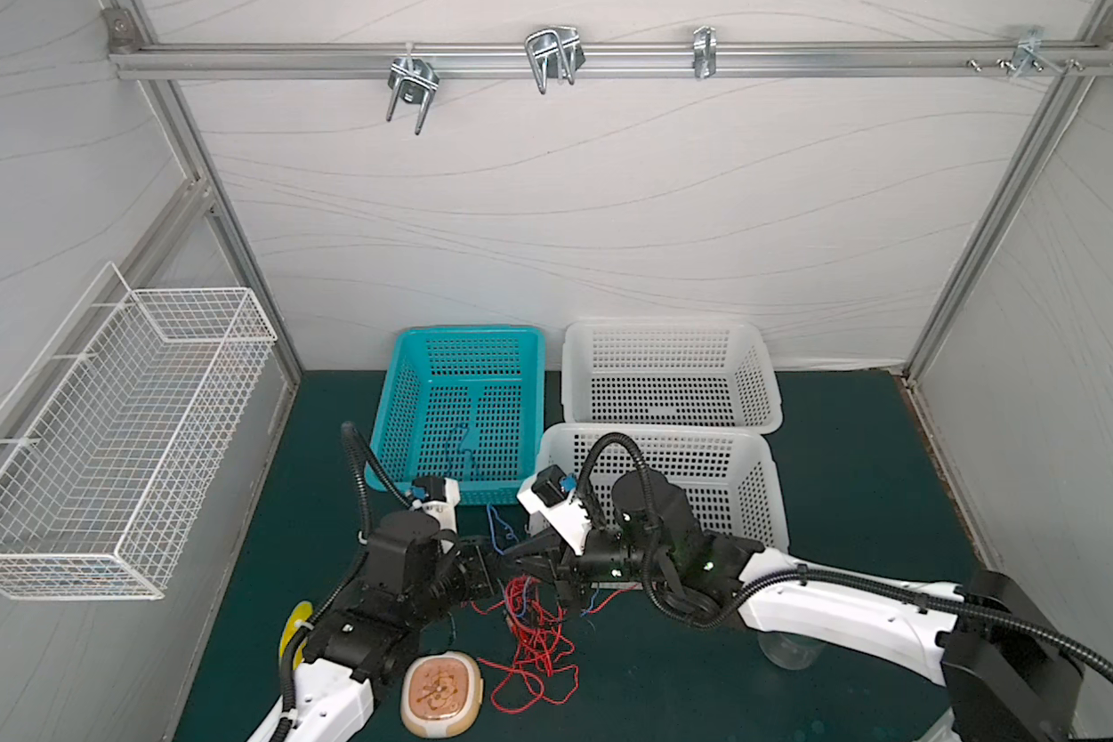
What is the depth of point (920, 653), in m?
0.47
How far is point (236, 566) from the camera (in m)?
0.98
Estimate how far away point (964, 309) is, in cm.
113.0
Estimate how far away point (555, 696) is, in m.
0.85
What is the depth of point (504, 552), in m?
0.73
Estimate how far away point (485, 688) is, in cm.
85.1
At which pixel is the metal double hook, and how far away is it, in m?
(556, 48), 0.775 m
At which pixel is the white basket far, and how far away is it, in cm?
(708, 375), 123.3 cm
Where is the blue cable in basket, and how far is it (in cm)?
(481, 441), 113.4 cm
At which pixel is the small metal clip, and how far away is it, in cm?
(705, 57), 80.2 cm
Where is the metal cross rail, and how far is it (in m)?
(125, 60), 0.789 m
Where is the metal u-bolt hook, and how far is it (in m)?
(414, 78), 0.834 m
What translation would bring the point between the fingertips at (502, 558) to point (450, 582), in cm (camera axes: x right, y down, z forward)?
-4.9, 1.6, -4.9
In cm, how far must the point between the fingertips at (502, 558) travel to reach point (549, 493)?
13.2
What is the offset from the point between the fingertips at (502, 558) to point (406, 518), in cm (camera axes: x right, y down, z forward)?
-8.2, -5.9, -10.1
